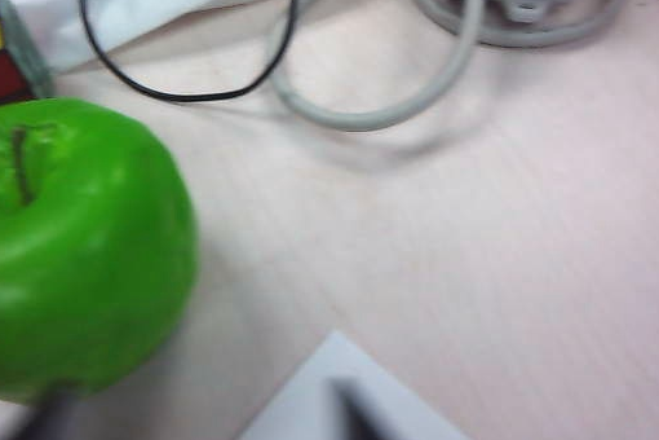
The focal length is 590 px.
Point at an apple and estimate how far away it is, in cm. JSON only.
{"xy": [38, 249], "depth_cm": 12.9}
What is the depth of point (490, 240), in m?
0.192
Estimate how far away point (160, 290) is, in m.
0.146
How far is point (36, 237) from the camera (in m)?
0.130
